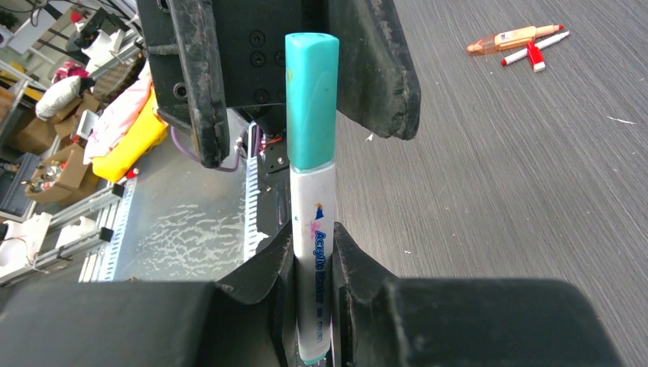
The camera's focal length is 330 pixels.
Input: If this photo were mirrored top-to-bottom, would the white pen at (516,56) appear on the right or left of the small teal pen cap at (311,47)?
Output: right
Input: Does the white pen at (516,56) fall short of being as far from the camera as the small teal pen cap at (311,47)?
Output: no
